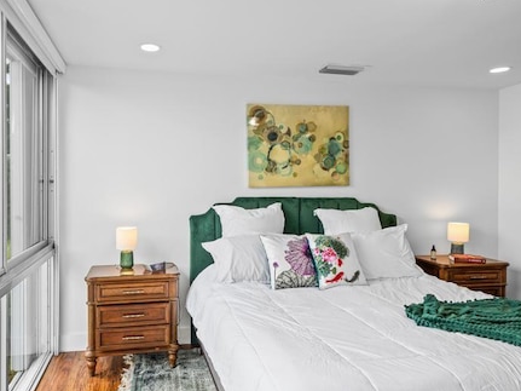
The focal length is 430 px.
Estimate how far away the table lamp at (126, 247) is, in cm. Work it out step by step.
Edges: (127, 226), (127, 273)
True size ≈ 37.7 cm
Size in pixels = 273 - 226 = 47 px
Distance = focal length × true size / size in pixels = 430 × 37.7 / 47 = 344.9 cm
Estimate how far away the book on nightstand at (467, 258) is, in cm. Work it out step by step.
Edges: (449, 258), (486, 259)
True size ≈ 33.4 cm
Size in pixels = √((486 - 449)² + (259 - 258)²) = 37 px
Distance = focal length × true size / size in pixels = 430 × 33.4 / 37 = 388.2 cm
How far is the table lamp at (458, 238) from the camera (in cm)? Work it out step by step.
Edges: (458, 221), (458, 254)
True size ≈ 30.1 cm
Size in pixels = 254 - 221 = 33 px
Distance = focal length × true size / size in pixels = 430 × 30.1 / 33 = 392.2 cm
